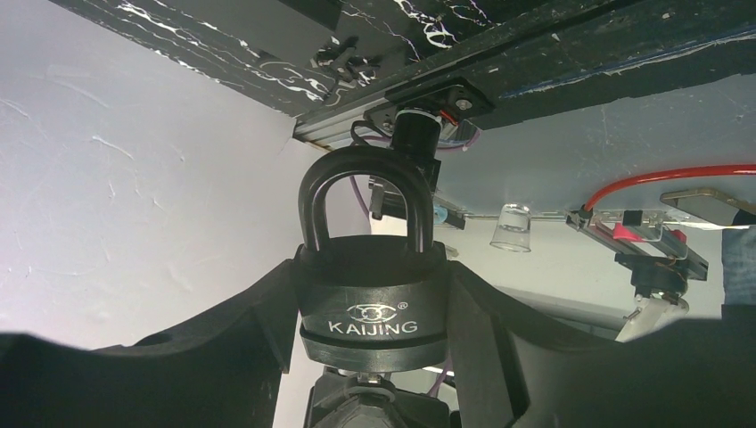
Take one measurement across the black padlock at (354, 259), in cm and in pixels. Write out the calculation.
Real size: about 5.1 cm
Edge pixels: (295, 259), (445, 259)
Size in the image = 445 - 295 = 150 px
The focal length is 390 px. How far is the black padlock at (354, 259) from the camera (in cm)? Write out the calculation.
Distance from the camera = focal length * real size / size in the image = 390 * 5.1 / 150 = 13.3 cm
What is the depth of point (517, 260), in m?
1.894
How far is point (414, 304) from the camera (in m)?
0.126
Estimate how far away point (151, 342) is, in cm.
7.5
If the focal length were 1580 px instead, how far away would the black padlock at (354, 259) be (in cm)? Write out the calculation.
Distance from the camera = focal length * real size / size in the image = 1580 * 5.1 / 150 = 53.7 cm
